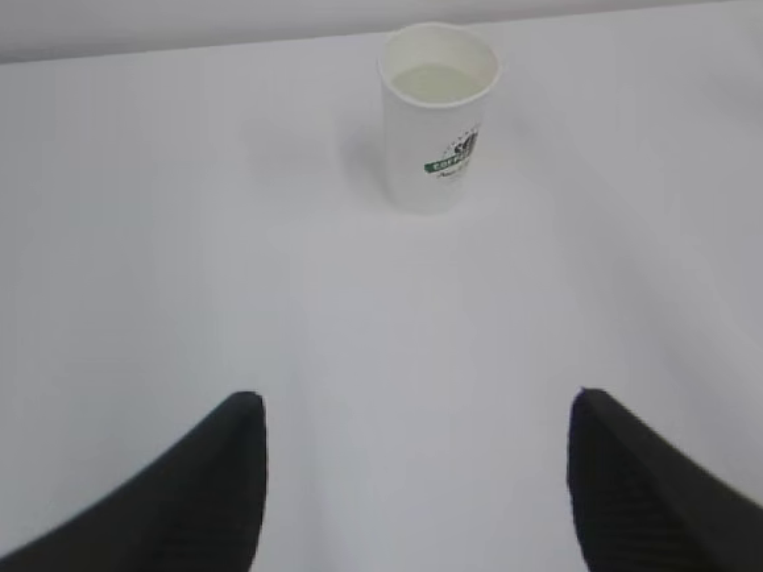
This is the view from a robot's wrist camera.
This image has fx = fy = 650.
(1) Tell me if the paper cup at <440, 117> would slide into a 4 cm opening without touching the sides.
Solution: No.
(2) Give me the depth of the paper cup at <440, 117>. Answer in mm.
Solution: 409 mm.
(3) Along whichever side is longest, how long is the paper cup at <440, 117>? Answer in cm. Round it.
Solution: 13 cm.
